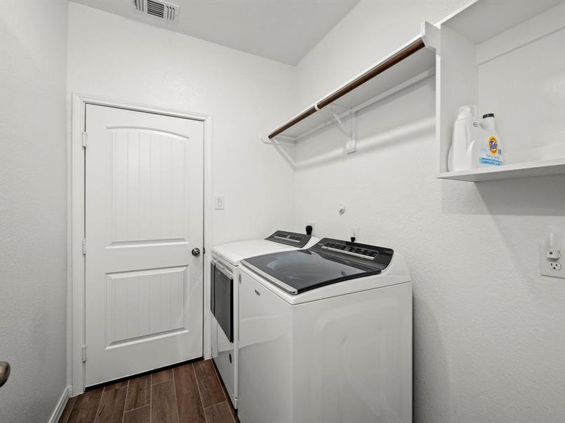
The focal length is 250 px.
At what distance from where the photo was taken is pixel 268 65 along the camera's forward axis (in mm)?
2435

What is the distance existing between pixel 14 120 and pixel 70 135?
73 centimetres

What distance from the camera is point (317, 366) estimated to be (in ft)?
3.18

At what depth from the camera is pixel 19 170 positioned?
1124mm

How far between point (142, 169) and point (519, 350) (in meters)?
2.35

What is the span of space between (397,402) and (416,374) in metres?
0.22

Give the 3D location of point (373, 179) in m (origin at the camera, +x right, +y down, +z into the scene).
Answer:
(0.57, -0.20, 1.59)

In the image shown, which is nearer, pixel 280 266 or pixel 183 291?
pixel 280 266

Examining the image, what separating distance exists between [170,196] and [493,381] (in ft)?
7.10

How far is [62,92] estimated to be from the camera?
1.66 meters

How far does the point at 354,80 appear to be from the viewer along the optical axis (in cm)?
132

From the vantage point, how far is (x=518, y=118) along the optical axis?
960mm

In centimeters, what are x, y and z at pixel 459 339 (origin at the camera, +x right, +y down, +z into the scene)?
(80, 58, 115)

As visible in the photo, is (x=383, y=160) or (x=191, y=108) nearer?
(x=383, y=160)

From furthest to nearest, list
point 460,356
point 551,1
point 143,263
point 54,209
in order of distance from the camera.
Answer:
point 143,263
point 54,209
point 460,356
point 551,1

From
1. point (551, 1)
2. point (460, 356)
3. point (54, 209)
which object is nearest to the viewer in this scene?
point (551, 1)

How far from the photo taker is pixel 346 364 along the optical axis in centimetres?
104

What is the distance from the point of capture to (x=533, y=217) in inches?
36.4

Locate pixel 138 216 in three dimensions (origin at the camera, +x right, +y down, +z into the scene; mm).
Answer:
(-1091, 40, 1918)

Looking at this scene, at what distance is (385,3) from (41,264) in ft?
7.91

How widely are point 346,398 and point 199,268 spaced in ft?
4.79

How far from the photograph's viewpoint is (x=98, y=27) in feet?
5.99

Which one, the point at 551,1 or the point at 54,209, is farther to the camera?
the point at 54,209
